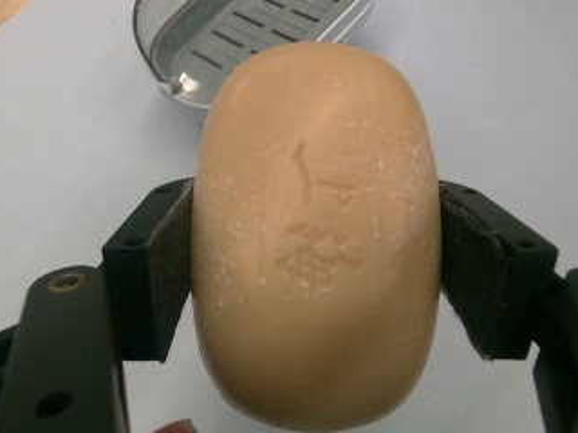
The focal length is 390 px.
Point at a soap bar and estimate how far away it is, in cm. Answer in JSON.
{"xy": [316, 230], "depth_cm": 7.9}
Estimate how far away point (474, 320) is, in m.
0.083
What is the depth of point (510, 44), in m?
0.237
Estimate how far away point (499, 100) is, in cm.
22.8
